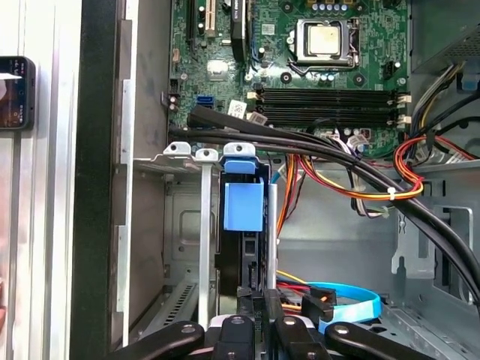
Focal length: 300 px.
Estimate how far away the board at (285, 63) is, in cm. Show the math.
Physical size: about 24.3 cm
Edges: (171, 63), (407, 63)
Size in pixels = 407 - 171 = 236 px
Distance from the camera = focal length * physical size / size in pixels = 300 * 24.3 / 236 = 30.9 cm
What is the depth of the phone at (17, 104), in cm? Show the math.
Physical size: about 7.8 cm
Edges: (17, 130), (18, 56)
Size in pixels = sqrt((18 - 17)^2 + (130 - 56)^2) = 74 px
Distance from the camera = focal length * physical size / size in pixels = 300 * 7.8 / 74 = 31.6 cm
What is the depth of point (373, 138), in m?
0.300
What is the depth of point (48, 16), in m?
0.327
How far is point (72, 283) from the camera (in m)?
0.145
